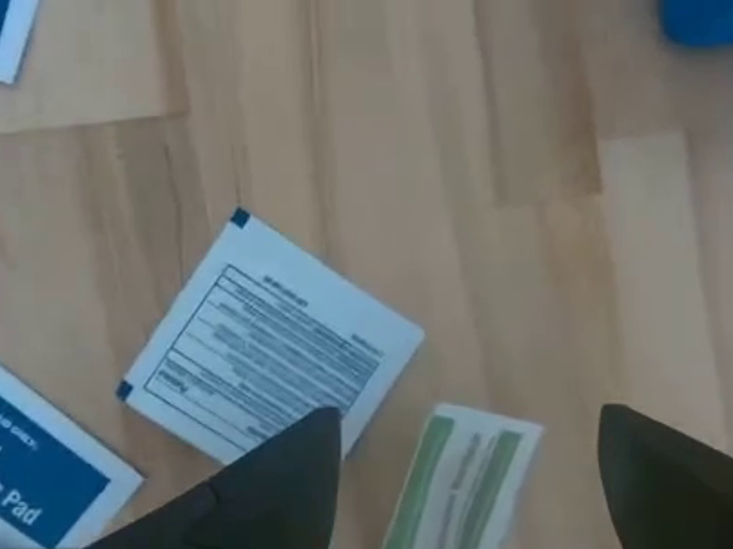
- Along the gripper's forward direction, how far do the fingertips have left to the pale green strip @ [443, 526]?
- About 1.6 cm.
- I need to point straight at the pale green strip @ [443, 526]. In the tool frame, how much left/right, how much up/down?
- Left: 0.5 cm / down: 3.5 cm.
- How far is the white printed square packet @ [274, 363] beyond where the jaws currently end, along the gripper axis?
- About 2.4 cm.
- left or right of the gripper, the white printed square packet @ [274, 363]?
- Left.
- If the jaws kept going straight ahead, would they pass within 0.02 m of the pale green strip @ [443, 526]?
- No.
